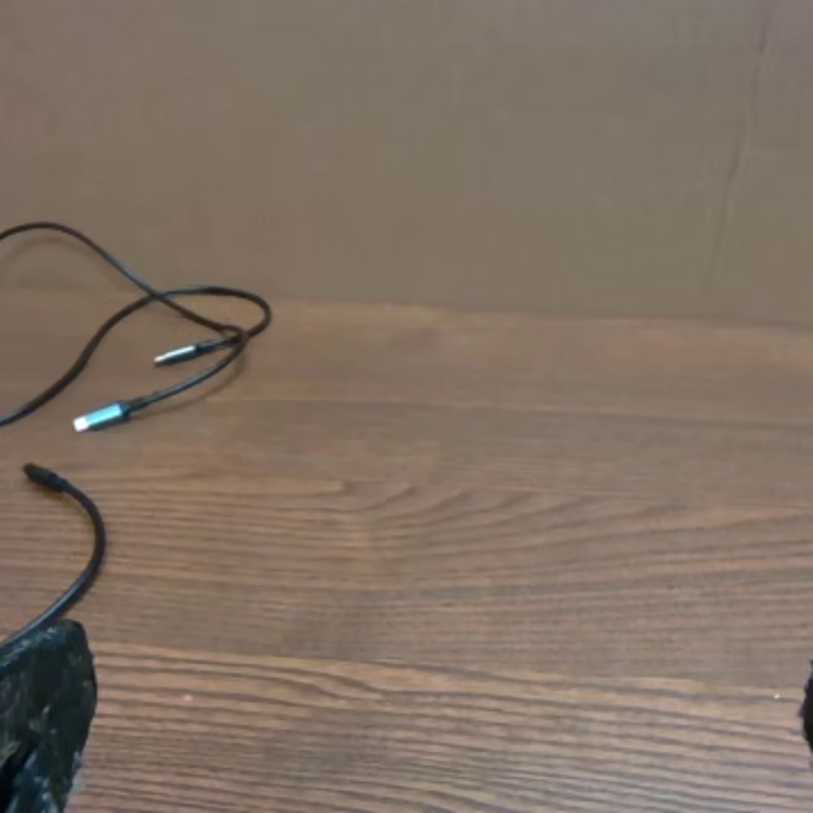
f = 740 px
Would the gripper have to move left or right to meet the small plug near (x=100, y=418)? left
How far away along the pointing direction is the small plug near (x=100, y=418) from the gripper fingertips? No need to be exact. approximately 13 inches
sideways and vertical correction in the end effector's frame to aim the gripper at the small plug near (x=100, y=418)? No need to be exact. left 9 inches, down 5 inches
